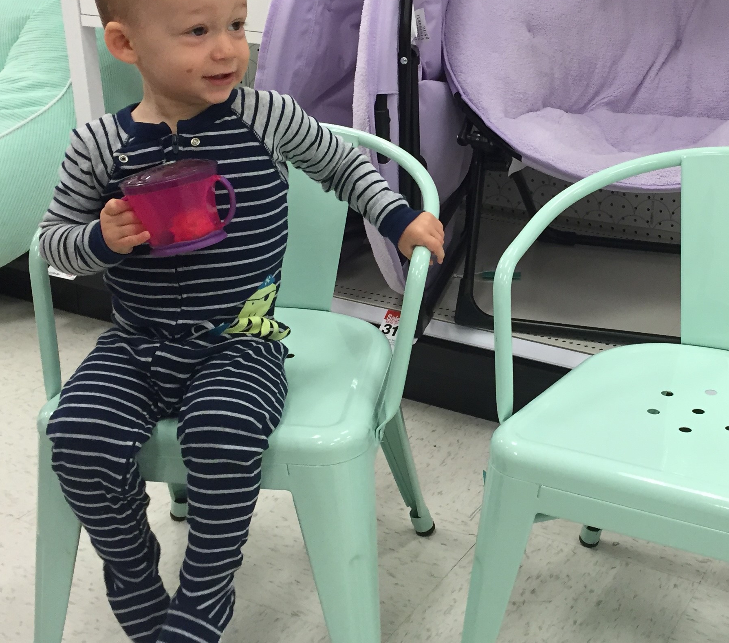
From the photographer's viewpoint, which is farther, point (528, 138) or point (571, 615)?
point (528, 138)

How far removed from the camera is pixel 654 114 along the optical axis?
2011 millimetres

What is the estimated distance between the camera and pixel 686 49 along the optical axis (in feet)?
6.54

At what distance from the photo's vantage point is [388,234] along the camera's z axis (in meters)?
1.23

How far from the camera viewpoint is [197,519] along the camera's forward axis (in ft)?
3.72

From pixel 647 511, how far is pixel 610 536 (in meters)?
0.62

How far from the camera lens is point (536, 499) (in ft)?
3.61

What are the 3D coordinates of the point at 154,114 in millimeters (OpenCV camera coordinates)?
(-242, -239, 1189)

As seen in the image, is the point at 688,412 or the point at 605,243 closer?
the point at 688,412

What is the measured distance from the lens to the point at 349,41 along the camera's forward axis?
196 centimetres

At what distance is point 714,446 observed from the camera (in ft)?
3.58

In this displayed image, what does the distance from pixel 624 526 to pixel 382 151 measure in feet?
1.87

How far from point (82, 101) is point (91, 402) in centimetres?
130

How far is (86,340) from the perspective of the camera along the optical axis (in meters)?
2.38

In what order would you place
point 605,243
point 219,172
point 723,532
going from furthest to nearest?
point 605,243
point 219,172
point 723,532

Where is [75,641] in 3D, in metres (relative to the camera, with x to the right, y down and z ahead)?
(-0.39, 0.44, 1.44)

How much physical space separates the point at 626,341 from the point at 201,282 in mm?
958

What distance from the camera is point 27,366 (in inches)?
89.1

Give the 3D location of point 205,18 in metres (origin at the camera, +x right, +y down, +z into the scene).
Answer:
(-0.17, -0.33, 1.10)

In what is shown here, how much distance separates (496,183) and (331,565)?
1.57 metres

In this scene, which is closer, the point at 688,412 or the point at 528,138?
the point at 688,412

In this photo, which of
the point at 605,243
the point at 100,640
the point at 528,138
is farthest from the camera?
the point at 605,243

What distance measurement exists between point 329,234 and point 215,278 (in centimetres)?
26
